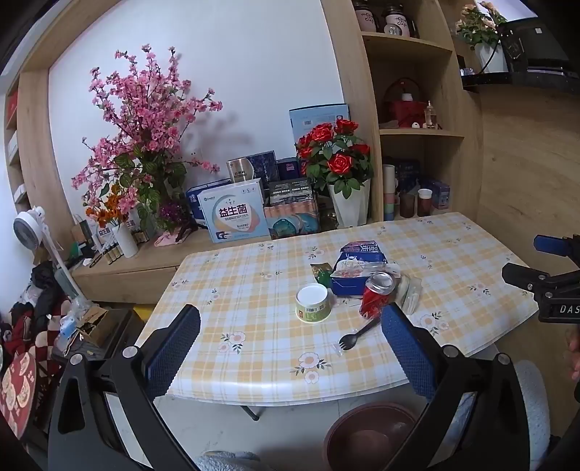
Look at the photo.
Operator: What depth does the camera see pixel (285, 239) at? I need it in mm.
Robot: Depth: 834 millimeters.
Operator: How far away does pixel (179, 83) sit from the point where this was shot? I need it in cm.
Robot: Depth: 84.9 centimeters.
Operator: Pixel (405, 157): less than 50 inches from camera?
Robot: yep
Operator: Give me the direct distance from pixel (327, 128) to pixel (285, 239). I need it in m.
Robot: approx 0.440 meters
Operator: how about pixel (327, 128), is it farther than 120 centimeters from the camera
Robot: nope
